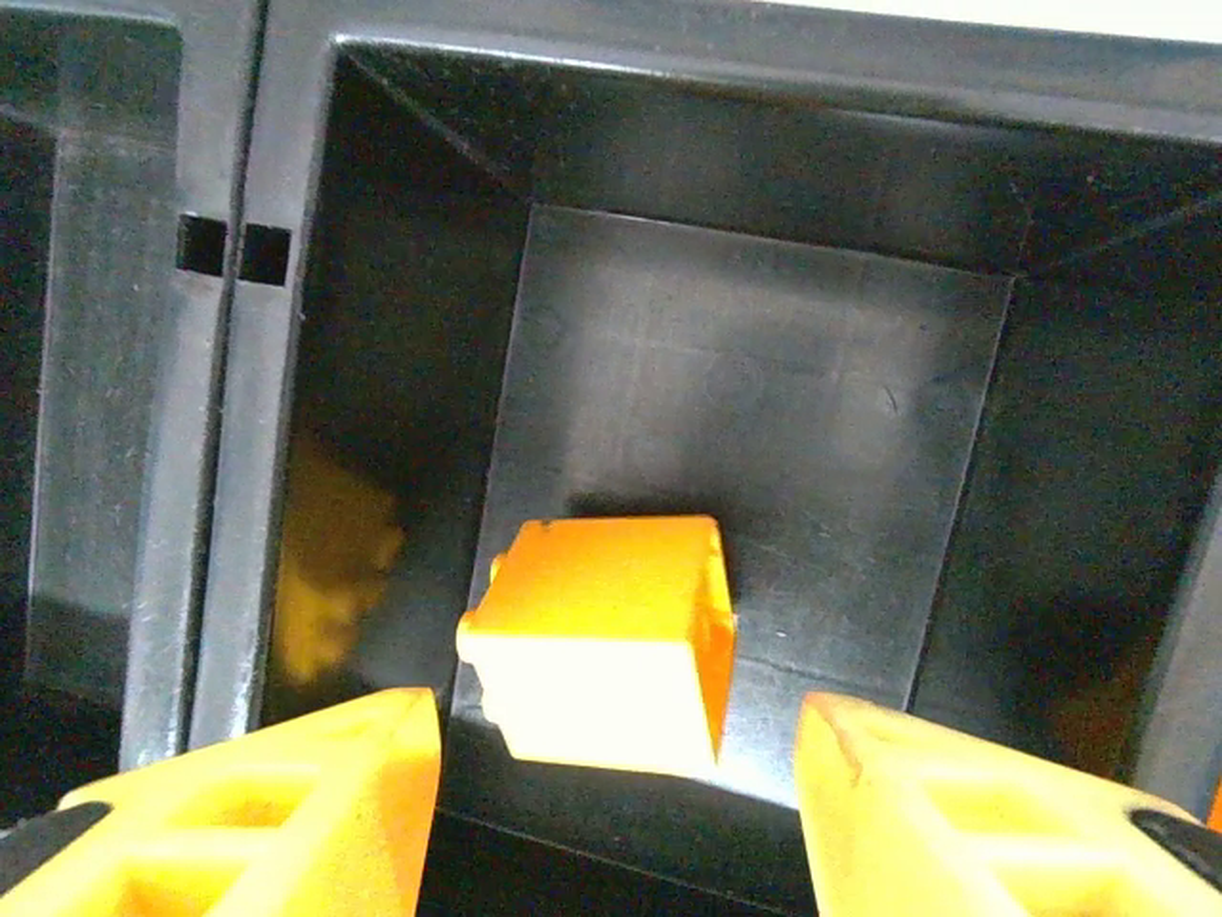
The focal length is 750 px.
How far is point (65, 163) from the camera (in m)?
0.18
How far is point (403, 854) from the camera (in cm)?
8.1
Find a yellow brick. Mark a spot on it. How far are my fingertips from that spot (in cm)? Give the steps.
Where the fingertips would meet: at (618, 727), depth ≈ 9.4 cm
Yellow brick: at (602, 640), depth ≈ 11.7 cm
Forward = object depth − fingertip depth = 11.7 − 9.4 = 2.3 cm
Right of the fingertips ≈ -0.2 cm
Down from the fingertips ≈ -0.5 cm
Total distance = √(forward² + right² + down²) = √(2.3² + (-0.2)² + (-0.5)²) = 2.4 cm
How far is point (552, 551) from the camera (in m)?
0.14
